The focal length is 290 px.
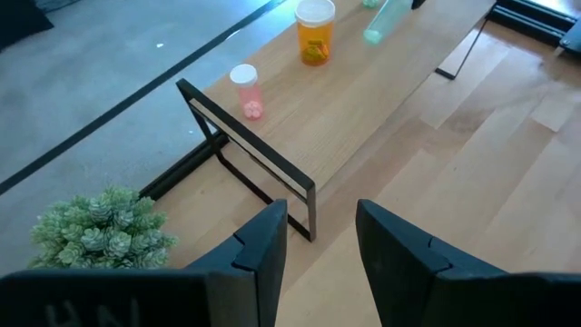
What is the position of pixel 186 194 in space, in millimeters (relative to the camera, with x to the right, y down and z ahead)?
(-166, 44, 458)

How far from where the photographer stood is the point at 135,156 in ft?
4.557

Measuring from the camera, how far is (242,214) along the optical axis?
43.9 centimetres

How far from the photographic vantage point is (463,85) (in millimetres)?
533

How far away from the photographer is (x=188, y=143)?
1408 millimetres

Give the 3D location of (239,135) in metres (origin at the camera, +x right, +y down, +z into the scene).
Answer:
(-0.053, -0.030, 0.289)

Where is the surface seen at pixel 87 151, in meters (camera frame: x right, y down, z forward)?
(-1.002, -0.074, 1.420)

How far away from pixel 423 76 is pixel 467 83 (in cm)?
24.3

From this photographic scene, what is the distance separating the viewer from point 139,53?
175.0 centimetres

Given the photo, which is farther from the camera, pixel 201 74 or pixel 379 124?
pixel 201 74

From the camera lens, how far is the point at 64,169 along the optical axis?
1378 millimetres

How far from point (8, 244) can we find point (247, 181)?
1.374m

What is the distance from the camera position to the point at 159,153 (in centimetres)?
138.8

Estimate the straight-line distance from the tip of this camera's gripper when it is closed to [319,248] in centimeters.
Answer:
31.2

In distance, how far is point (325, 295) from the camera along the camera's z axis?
1.233 ft

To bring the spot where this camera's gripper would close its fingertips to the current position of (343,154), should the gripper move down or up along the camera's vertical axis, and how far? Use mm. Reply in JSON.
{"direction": "up", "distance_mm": 31}

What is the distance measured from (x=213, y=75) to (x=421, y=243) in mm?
1706

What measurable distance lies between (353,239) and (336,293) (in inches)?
2.99

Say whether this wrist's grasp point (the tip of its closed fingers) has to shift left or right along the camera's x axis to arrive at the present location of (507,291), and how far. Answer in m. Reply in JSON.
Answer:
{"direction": "right", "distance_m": 0.020}

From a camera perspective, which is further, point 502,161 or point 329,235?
point 502,161

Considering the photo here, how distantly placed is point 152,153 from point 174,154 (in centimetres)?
10.9

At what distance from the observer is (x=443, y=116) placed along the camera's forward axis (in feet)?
1.646

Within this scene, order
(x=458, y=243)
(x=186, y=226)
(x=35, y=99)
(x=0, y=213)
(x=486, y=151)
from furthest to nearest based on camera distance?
1. (x=35, y=99)
2. (x=0, y=213)
3. (x=486, y=151)
4. (x=186, y=226)
5. (x=458, y=243)

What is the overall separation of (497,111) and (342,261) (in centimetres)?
37.8

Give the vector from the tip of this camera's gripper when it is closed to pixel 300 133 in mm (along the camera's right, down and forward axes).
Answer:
(-2, -56, 215)

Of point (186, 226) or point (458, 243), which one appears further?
point (186, 226)

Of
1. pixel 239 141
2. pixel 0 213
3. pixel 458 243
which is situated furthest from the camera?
pixel 0 213
